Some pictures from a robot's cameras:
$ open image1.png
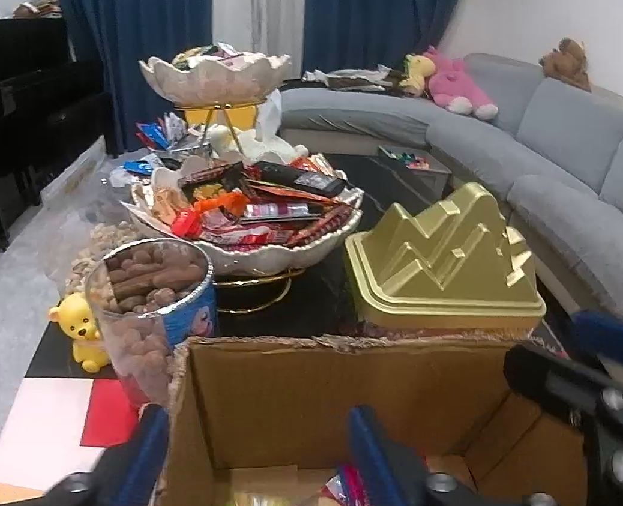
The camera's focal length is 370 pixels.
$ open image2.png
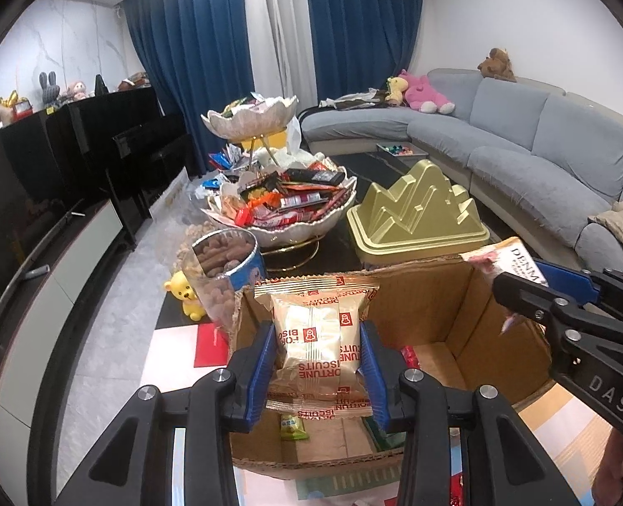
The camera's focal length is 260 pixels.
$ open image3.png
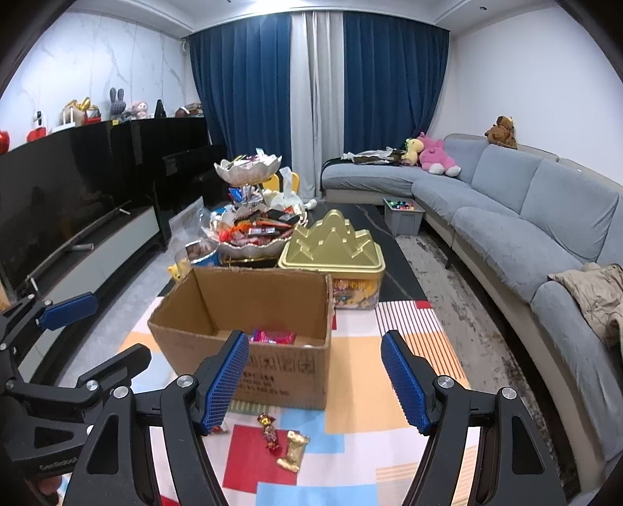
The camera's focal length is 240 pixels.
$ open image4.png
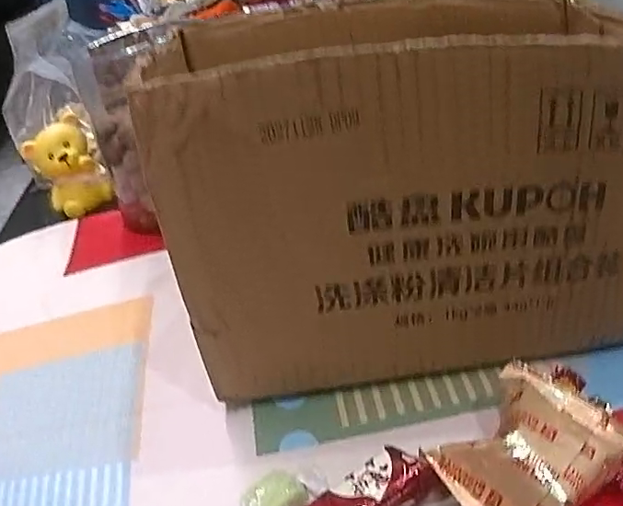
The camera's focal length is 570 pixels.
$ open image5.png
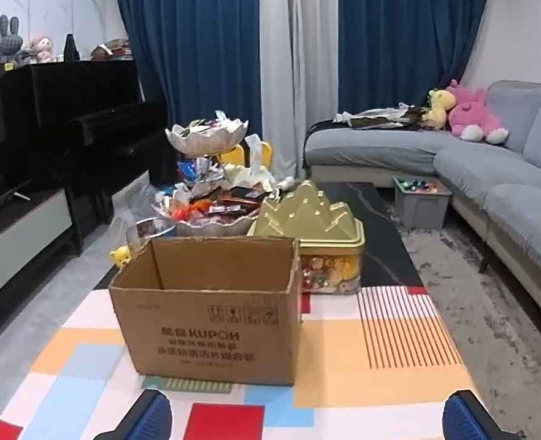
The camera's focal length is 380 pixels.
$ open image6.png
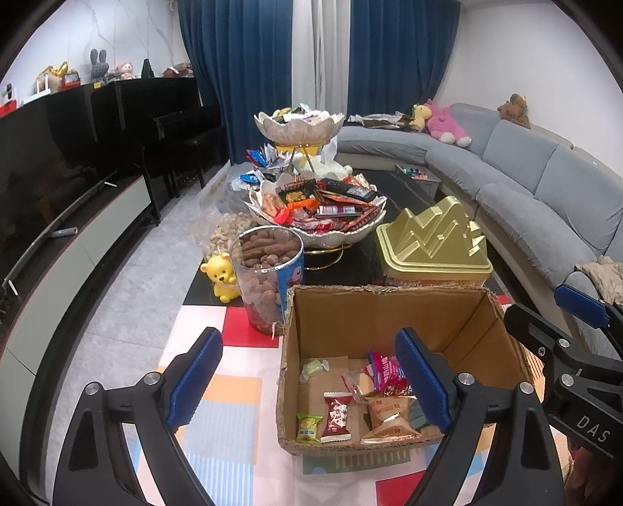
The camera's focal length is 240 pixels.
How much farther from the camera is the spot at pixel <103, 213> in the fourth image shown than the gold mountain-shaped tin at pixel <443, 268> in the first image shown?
14.1 cm

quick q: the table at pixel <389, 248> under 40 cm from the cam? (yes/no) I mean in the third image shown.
No

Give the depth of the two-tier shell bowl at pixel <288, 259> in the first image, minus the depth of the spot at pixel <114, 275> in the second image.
-86.3 cm

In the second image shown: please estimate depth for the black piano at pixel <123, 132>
110.7 cm

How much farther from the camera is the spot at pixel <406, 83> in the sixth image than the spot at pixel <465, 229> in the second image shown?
154.3 cm

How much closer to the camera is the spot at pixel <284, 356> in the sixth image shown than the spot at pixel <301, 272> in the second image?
27.6 cm

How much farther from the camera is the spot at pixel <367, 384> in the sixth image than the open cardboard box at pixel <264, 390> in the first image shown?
7.6 cm

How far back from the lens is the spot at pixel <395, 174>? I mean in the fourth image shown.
19.3 cm

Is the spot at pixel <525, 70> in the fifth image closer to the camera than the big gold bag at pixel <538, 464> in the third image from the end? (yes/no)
No

